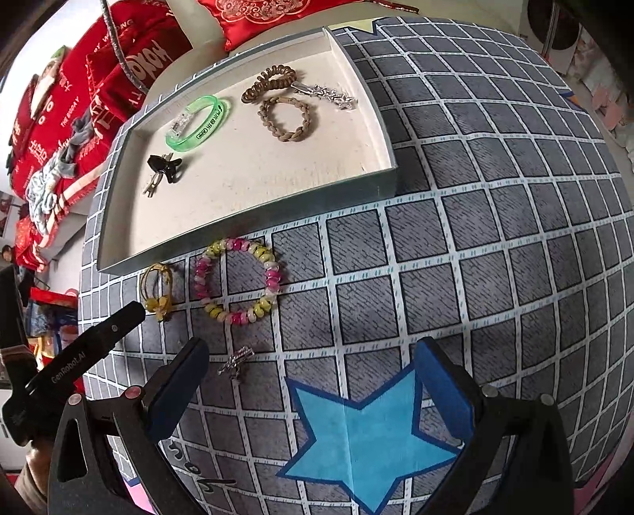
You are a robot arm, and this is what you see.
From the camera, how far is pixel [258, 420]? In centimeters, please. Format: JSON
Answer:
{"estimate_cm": 14.8}
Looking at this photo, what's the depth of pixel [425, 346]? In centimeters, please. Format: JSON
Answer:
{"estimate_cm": 9.5}
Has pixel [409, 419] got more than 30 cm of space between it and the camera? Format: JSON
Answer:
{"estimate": false}
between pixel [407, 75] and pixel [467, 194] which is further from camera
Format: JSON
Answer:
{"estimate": "pixel [407, 75]"}
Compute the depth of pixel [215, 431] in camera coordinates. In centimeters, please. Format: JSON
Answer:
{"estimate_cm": 15.6}
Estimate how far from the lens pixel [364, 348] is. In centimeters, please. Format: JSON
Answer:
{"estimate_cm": 13.7}
